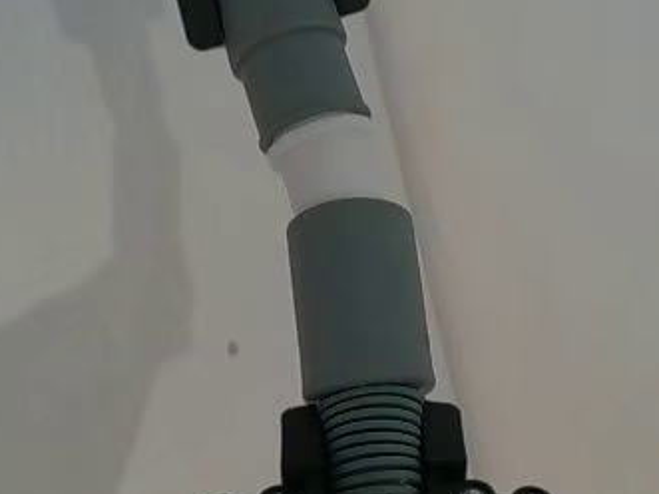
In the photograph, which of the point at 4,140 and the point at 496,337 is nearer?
the point at 4,140

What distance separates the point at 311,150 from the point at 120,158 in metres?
0.15

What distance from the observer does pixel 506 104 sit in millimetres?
362

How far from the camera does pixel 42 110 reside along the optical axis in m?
0.28

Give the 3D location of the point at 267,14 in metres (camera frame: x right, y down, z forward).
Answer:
(-0.013, -0.050, 0.176)

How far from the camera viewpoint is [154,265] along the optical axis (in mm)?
296

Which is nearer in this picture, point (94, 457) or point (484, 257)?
point (94, 457)

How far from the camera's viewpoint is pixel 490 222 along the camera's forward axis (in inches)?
14.35

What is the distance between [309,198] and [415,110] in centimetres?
21.3

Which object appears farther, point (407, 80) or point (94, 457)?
point (407, 80)

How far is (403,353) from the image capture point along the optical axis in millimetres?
151

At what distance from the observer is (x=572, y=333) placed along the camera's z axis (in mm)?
360

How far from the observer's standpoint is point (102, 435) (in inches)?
10.60

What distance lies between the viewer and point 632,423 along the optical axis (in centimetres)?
35.7

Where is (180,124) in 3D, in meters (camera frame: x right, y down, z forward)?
(-0.058, -0.047, 0.314)

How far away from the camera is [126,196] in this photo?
11.55 inches

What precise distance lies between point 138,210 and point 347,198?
152mm

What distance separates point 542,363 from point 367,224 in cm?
23.0

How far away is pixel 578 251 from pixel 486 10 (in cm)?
11.6

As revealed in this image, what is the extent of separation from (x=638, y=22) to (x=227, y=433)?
251 millimetres

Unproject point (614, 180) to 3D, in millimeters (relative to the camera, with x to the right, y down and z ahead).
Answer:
(129, -30, 356)
